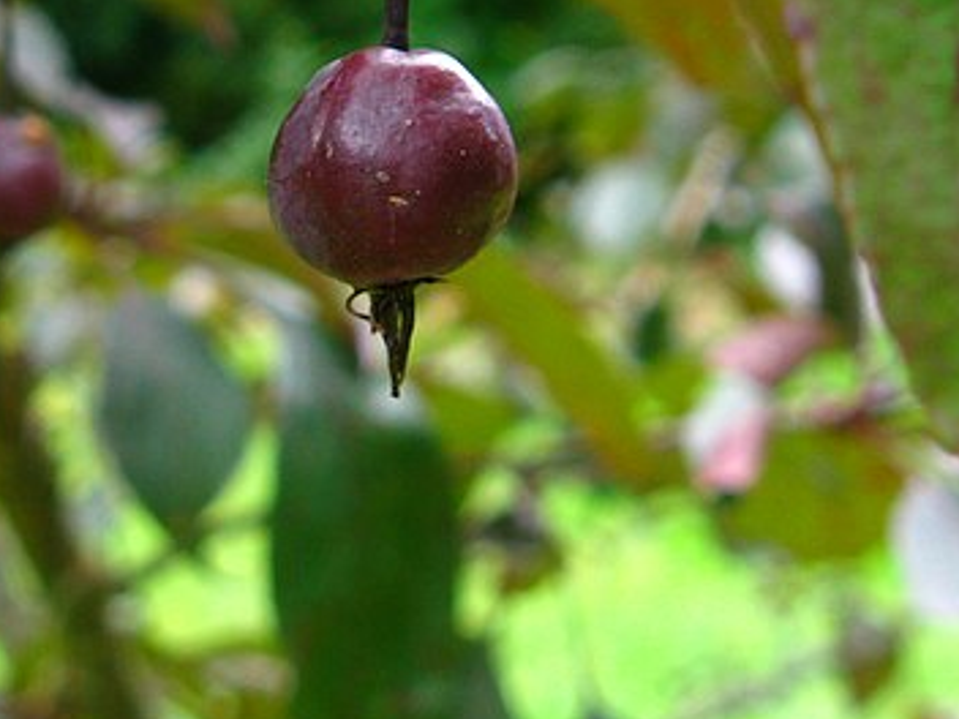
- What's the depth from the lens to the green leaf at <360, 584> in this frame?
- 34.5 centimeters
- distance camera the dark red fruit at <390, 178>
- 20.1 centimeters
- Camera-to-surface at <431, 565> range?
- 34.9 centimeters
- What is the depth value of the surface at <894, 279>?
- 17.9 centimeters
